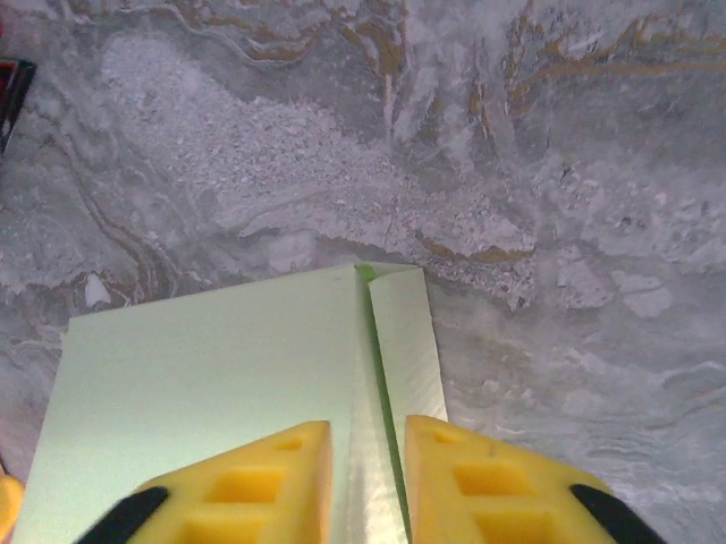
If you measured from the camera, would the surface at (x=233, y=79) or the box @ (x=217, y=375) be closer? box @ (x=217, y=375)
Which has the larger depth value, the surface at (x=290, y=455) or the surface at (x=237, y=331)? surface at (x=237, y=331)
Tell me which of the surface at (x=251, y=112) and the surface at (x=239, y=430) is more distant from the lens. surface at (x=251, y=112)
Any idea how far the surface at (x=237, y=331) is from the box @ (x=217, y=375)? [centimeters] 1.5
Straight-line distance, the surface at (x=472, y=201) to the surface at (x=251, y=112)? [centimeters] 10.1
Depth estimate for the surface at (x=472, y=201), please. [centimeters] 14.8
